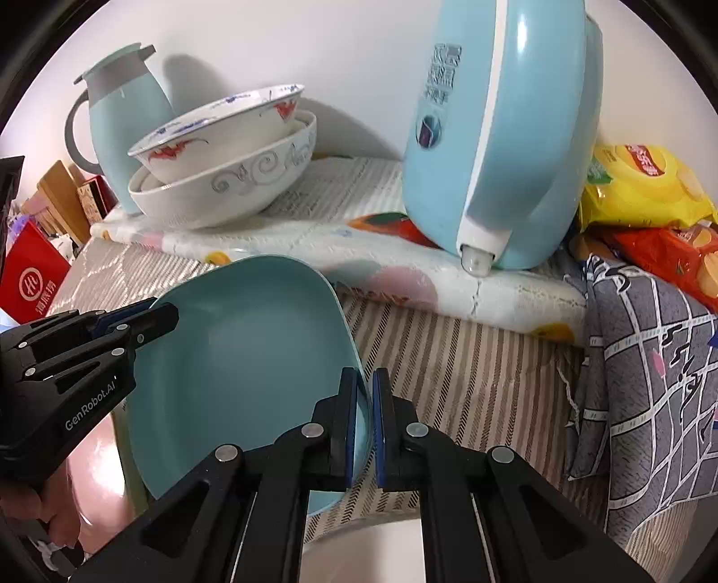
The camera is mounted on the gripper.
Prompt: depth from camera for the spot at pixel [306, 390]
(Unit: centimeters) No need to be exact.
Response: approx. 14 cm

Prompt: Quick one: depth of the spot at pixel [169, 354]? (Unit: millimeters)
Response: approx. 147 mm

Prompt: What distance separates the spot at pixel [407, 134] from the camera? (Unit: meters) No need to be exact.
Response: approx. 0.27 m

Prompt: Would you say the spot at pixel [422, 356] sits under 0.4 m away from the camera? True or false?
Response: true

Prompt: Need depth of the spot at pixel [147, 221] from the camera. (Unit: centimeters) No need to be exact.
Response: approx. 24 cm

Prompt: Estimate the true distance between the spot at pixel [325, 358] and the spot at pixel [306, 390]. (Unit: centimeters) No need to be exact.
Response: approx. 2 cm

